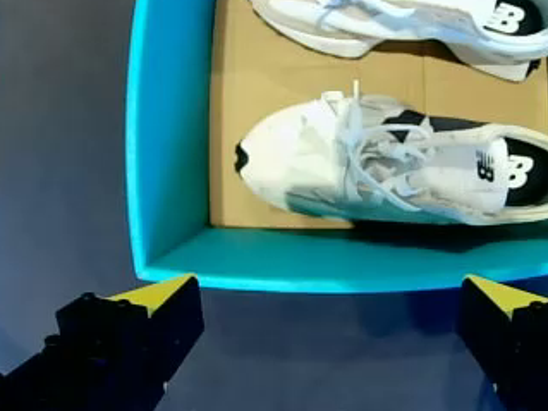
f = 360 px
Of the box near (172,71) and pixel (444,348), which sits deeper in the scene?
Looks like pixel (444,348).

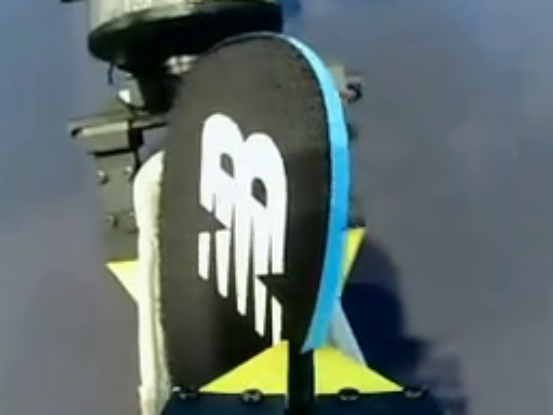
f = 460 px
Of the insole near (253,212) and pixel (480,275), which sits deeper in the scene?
Looks like pixel (480,275).

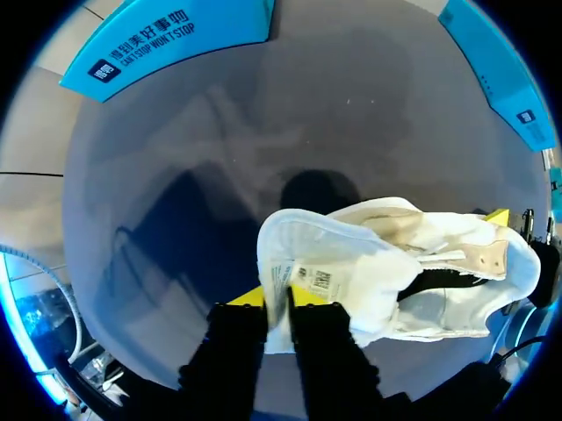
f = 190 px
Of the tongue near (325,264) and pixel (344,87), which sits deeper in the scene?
Looks like pixel (344,87).

